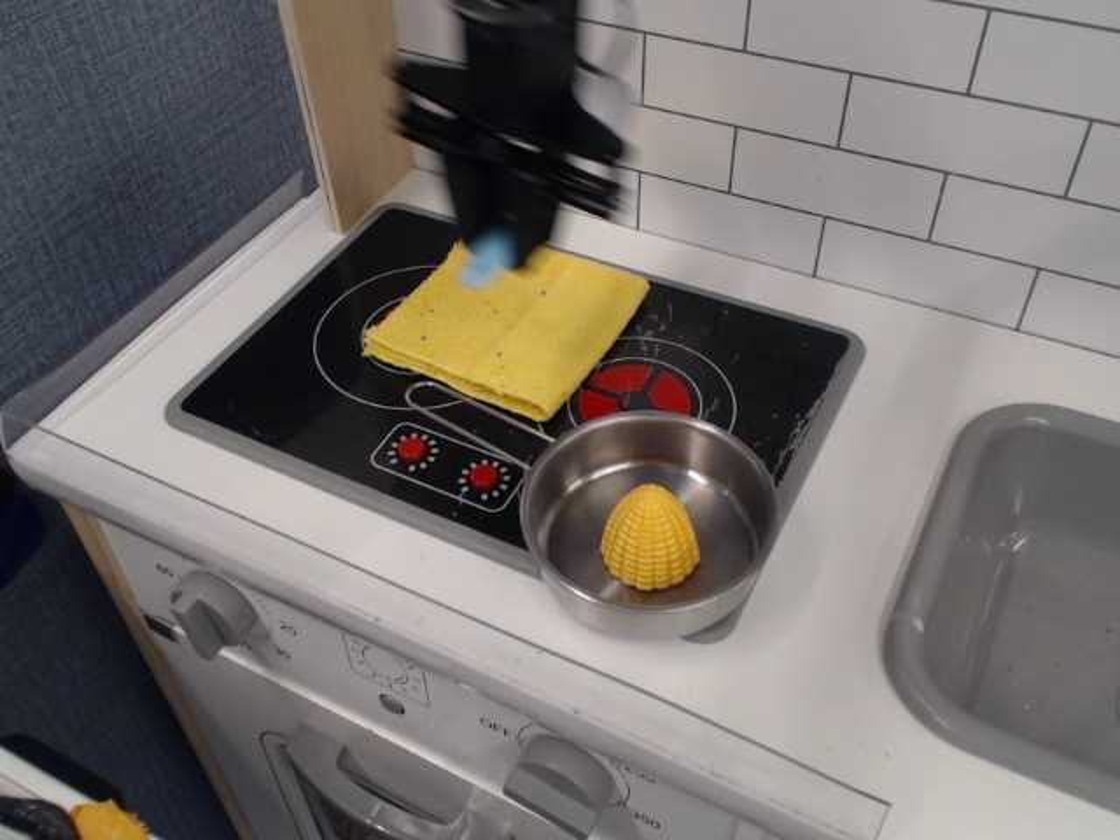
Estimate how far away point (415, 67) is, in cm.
41.7
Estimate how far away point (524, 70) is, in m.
0.374
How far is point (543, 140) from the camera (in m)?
0.392
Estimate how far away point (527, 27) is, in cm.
35.8
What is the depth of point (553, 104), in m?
0.406
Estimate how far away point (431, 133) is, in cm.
42.5
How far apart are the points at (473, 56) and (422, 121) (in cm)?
5.3
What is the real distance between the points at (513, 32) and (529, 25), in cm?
0.6
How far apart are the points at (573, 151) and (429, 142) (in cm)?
7.0
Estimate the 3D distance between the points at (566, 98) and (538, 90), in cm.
2.2
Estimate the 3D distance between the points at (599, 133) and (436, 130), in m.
0.070
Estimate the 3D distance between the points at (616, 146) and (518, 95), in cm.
4.0
